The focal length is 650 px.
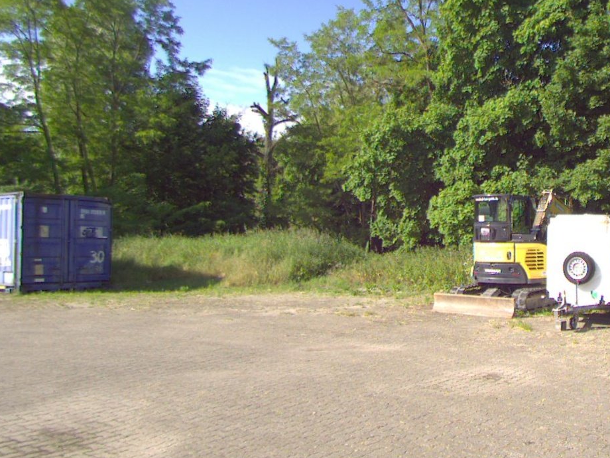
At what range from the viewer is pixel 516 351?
851 centimetres

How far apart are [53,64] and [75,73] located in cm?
135

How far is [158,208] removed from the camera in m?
32.0

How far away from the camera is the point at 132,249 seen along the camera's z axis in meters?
24.2

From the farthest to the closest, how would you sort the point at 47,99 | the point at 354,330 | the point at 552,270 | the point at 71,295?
the point at 47,99, the point at 71,295, the point at 552,270, the point at 354,330

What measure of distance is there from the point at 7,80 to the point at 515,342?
31.5 metres

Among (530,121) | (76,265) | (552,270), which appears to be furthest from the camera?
(530,121)

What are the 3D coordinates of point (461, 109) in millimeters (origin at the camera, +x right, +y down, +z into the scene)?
(6168, -4565, 25264)

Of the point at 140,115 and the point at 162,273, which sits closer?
the point at 162,273

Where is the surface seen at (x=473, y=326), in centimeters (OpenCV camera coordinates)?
(283, 158, 1072)

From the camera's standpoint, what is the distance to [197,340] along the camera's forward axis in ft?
32.3

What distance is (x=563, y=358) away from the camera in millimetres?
8048

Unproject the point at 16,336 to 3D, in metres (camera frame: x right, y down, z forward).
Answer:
(-4.03, 1.49, 10.41)

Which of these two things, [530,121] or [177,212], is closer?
[530,121]

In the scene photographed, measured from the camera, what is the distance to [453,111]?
28.3 m

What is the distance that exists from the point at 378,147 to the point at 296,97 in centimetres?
917

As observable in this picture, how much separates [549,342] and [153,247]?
18.3 meters

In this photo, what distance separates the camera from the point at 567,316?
11052mm

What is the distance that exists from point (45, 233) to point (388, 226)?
14607mm

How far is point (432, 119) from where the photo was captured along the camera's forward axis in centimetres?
2711

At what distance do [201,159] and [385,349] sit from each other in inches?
1185

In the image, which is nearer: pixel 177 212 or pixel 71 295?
pixel 71 295

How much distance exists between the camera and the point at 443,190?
25.3 meters
